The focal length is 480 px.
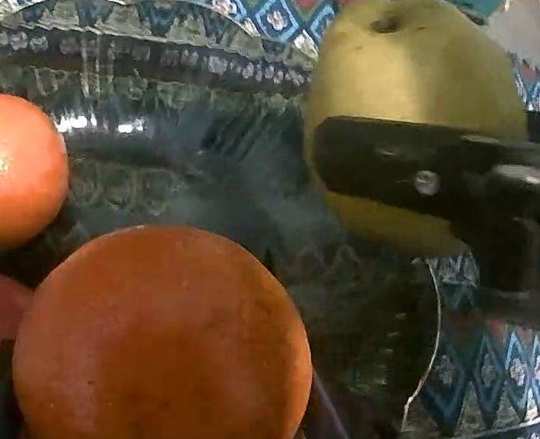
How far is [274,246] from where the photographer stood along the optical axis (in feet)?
0.714

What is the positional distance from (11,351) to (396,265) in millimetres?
144

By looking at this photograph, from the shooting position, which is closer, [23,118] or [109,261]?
[109,261]

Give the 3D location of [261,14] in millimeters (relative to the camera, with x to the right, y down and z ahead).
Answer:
(-1, -123, 272)

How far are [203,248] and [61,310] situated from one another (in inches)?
1.19

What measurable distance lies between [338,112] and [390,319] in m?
0.093

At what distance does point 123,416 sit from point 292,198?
154mm

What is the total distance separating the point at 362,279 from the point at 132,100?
137 mm

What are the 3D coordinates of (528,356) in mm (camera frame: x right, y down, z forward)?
(153, 75, 238)

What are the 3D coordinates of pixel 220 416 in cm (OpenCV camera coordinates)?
(-0.8, 3.6, 8.2)

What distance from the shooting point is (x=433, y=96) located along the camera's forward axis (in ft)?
0.344

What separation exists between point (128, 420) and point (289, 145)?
16.1 cm

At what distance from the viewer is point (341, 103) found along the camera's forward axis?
11.7cm

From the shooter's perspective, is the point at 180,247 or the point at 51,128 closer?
the point at 180,247

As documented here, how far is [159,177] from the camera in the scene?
21.7cm

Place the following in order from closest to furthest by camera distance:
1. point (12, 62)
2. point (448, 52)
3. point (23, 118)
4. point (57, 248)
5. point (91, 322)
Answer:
point (91, 322)
point (448, 52)
point (23, 118)
point (57, 248)
point (12, 62)

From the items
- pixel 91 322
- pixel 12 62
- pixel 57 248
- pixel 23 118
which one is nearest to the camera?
pixel 91 322

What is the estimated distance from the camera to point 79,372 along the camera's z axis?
7.6cm

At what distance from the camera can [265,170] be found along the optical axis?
22.3 cm

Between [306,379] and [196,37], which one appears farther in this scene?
[196,37]

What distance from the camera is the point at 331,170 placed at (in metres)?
0.116

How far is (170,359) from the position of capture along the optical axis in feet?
0.264

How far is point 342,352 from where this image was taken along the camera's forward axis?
0.181 m
